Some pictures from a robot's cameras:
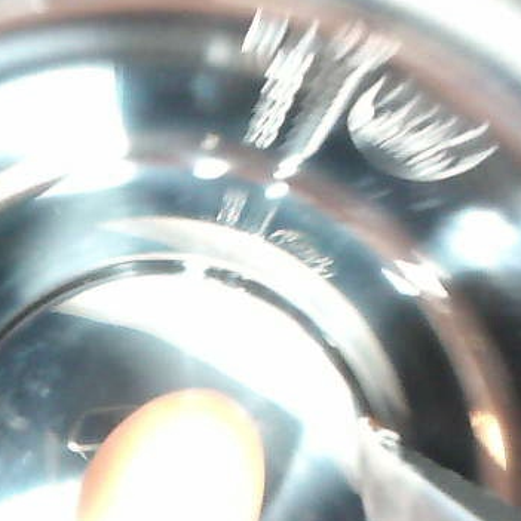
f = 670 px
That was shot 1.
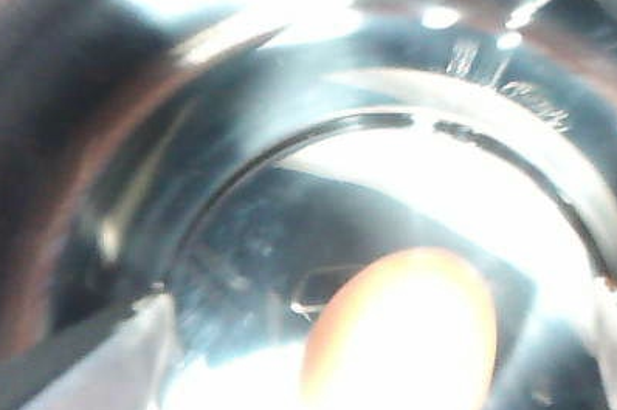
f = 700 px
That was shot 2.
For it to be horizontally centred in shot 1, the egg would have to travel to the right.
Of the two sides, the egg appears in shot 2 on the right.
